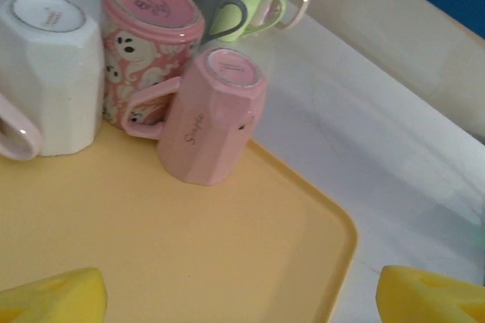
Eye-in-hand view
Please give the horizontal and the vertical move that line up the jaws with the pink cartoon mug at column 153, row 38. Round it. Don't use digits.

Left: seven centimetres, then up: four centimetres.

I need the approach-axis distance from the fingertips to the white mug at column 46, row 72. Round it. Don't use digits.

Sixteen centimetres.

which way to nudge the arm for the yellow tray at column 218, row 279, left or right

Left.

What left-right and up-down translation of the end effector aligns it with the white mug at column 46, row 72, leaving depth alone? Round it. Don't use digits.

Left: thirteen centimetres, then up: three centimetres.

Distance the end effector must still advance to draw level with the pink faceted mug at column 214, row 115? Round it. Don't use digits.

Eighteen centimetres.

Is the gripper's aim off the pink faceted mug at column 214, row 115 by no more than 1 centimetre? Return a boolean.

False

